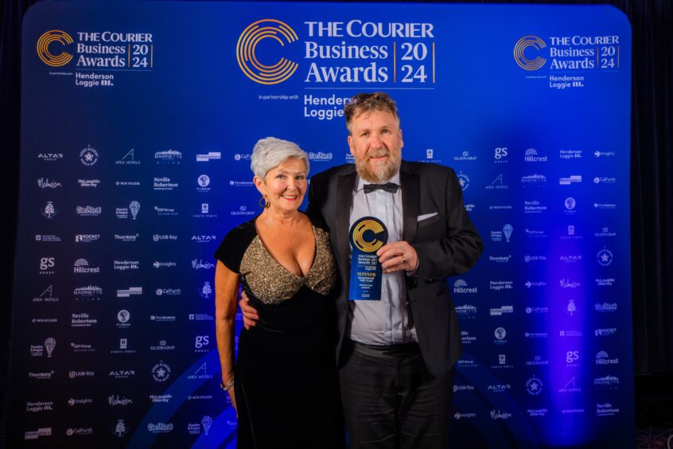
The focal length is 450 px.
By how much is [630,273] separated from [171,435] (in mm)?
3394

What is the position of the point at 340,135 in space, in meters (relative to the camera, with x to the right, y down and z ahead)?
(0.02, -0.62, 3.11)

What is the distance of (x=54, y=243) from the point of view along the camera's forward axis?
3.03 m

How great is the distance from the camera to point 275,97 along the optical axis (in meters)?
3.09

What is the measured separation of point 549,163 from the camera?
3.16m

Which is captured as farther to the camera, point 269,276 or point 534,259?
point 534,259

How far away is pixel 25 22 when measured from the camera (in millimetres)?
3016

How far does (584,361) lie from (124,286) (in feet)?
10.6

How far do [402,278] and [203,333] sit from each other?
1719 millimetres

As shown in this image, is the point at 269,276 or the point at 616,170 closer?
the point at 269,276

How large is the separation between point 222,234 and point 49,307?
125cm

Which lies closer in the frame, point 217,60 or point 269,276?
point 269,276

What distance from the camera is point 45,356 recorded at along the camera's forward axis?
3.02 metres

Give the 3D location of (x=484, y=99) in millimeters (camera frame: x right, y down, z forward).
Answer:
(1035, -873, 3133)

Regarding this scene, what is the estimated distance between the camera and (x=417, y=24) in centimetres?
310

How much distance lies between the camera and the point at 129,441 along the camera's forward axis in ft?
9.95

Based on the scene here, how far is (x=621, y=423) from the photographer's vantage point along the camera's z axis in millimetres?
3158

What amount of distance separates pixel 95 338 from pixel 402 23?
9.90ft

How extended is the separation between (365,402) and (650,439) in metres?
2.79

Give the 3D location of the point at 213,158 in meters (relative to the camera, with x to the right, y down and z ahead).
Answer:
(-0.84, -0.45, 3.06)

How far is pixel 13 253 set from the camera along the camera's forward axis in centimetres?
354
